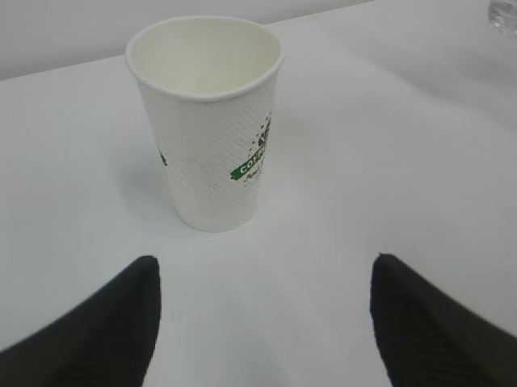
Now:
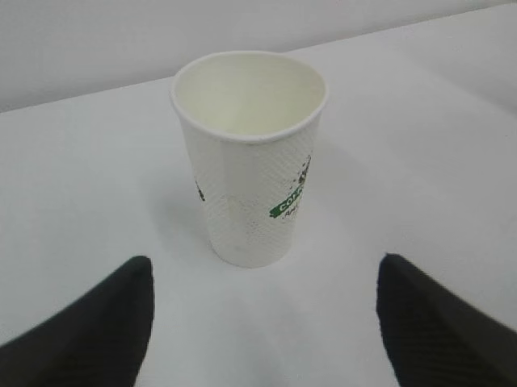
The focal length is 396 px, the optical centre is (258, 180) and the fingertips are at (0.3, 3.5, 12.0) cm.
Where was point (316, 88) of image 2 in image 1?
[271, 49]
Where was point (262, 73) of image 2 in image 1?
[219, 38]
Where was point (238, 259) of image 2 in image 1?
[204, 223]
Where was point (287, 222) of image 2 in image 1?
[249, 185]
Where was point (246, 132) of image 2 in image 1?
[202, 92]
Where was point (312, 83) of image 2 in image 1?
[267, 45]
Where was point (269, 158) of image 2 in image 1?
[226, 117]
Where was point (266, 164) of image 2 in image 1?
[223, 124]
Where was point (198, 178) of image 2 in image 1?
[159, 142]
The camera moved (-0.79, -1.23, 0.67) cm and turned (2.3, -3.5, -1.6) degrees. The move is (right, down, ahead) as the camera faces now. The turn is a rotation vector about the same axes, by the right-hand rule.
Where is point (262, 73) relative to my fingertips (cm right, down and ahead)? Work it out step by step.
Match in image 1: (219, 38)
Lens distortion: small
Without the rotation = (219, 38) rotated by (-2.3, 3.5, 1.6) degrees = (247, 56)
Parallax in y = 56 − 73 = -17 px
Pixels from centre = 56 − 180 = -124 px
Depth = (focal length × move down − pixels from centre × move ahead) ÷ parallax = (396 × (-1.23) − (-124) × 0.67) ÷ (-17) = (-487.08 − (-83.08)) ÷ (-17) = -404 ÷ (-17) = 23.8 cm
Right of the camera = (x − centre x) × depth ÷ focal length = (262 − 258) × 23.8 ÷ 396 = 0.2 cm
Down from the camera = (y − centre y) × depth ÷ focal length = (73 − 180) × 23.8 ÷ 396 = -6.4 cm
From the fingertips = (right, down, depth) − fingertips = (0.2, -6.4, 23.8) − (0.3, 3.5, 12.0) = (-0.1, -9.9, 11.8) cm
Between the fingers? no
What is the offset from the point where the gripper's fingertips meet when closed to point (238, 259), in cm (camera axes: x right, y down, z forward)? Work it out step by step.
Match in image 1: (204, 223)
Lens distortion: small
Without the rotation = (204, 223) rotated by (-2.3, 3.5, 1.6) degrees = (227, 238)
Parallax in y = 238 − 259 = -21 px
Pixels from centre = 238 − 180 = 58 px
Depth = (focal length × move down − pixels from centre × move ahead) ÷ parallax = (396 × (-1.23) − 58 × 0.67) ÷ (-21) = (-487.08 − 38.86) ÷ (-21) = -525.94 ÷ (-21) = 25.0 cm
Right of the camera = (x − centre x) × depth ÷ focal length = (238 − 258) × 25.0 ÷ 396 = -1.3 cm
Down from the camera = (y − centre y) × depth ÷ focal length = (259 − 180) × 25.0 ÷ 396 = 5.0 cm
From the fingertips = (right, down, depth) − fingertips = (-1.3, 5.0, 25.0) − (0.3, 3.5, 12.0) = (-1.6, 1.5, 13.0) cm
Between the fingers? no
